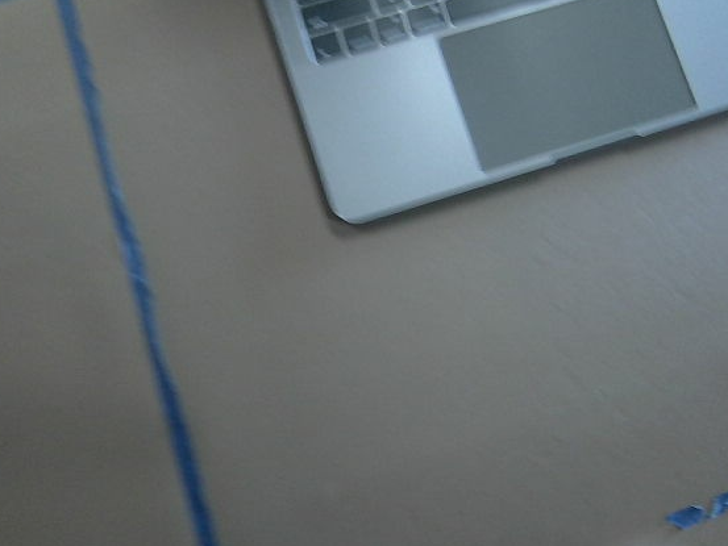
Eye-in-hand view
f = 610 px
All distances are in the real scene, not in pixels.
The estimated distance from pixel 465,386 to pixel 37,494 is 20.3 cm.
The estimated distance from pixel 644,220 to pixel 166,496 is 27.0 cm.
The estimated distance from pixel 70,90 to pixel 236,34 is 8.7 cm.
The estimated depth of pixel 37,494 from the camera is 27.4 cm.
